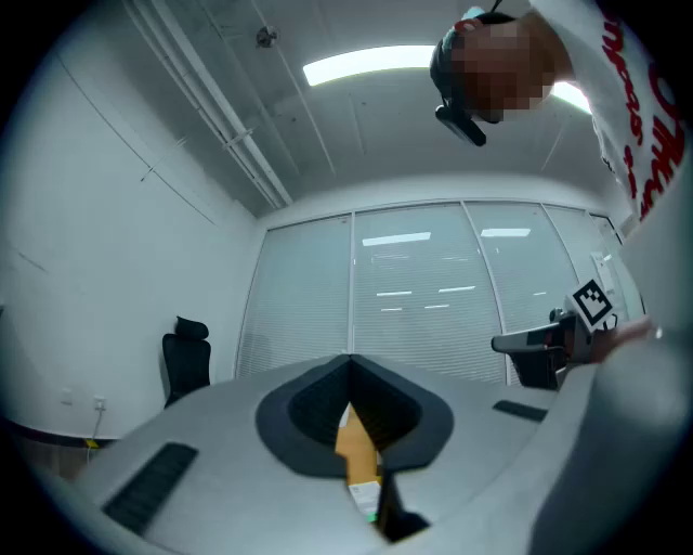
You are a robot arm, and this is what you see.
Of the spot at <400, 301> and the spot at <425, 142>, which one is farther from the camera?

The spot at <425, 142>.

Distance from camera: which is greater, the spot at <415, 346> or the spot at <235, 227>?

The spot at <235, 227>.

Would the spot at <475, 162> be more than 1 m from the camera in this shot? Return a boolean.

True

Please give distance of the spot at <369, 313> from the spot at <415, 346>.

0.39 m.

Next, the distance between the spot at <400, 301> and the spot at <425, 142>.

2.33 m.

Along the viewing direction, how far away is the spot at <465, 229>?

1.21 m.

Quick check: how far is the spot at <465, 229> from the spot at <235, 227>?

2.39 m.

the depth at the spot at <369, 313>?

1.17 m.

